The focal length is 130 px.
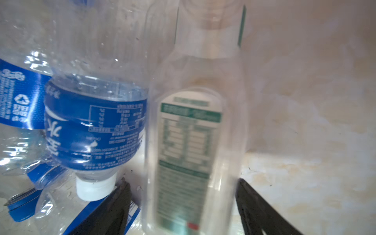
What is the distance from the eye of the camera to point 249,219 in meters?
0.079

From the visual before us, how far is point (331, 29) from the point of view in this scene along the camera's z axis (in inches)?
3.62

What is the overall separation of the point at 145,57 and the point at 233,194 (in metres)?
0.144

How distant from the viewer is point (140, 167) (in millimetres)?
148

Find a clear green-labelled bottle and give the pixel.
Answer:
[189,132]

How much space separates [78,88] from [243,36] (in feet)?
0.390

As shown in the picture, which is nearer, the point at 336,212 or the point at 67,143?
the point at 67,143

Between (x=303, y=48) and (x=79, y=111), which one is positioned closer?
(x=79, y=111)

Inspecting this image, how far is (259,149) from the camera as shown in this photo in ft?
0.385

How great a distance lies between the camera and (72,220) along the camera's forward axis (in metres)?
0.109

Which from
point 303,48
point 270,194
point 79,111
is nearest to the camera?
point 79,111

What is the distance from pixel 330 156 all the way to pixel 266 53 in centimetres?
9.5

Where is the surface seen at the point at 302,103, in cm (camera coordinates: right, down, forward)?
(9.5, -0.6, 10.4)

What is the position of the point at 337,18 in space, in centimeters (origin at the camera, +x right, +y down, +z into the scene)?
(10.6, -6.0, 9.0)

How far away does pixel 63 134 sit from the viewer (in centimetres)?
7.6

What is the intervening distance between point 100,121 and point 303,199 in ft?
0.573

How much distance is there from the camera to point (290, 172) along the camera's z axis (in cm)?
11.6

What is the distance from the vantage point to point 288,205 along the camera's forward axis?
122mm
